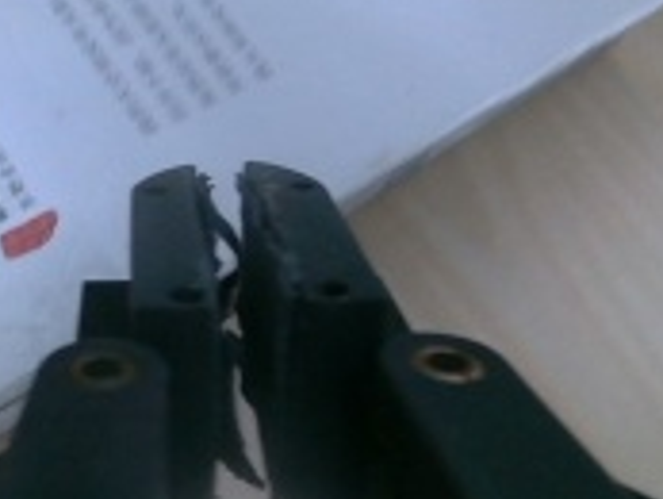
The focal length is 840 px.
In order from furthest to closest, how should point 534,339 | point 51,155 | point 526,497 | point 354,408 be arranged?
point 534,339 → point 51,155 → point 354,408 → point 526,497

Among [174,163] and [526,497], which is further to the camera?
[174,163]

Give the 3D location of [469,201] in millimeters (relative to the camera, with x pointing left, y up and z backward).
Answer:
(-31, 12, -209)

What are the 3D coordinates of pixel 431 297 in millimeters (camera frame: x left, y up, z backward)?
(-21, -10, -194)

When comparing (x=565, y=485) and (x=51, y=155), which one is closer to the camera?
(x=565, y=485)

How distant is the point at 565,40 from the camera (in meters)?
0.182

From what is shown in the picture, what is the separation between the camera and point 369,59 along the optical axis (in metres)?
0.165

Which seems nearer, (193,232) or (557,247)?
(193,232)

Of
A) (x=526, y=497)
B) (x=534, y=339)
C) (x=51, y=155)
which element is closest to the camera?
(x=526, y=497)

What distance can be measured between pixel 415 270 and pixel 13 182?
0.324ft

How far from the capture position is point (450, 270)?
19.9cm

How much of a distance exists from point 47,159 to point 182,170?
0.030 m

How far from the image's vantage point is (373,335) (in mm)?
80

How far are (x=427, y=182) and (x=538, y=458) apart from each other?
0.145 m

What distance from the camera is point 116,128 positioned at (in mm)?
138

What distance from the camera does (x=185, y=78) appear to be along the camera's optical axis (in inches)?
5.87

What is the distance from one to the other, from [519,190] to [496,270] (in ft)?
0.079

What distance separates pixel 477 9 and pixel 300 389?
0.119 m

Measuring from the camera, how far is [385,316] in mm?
80

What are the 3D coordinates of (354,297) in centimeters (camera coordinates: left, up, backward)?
(-0.2, -0.4, -7.9)

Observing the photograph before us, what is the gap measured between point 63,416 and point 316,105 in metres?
0.102

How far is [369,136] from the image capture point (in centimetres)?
15.6

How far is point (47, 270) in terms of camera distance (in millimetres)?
119
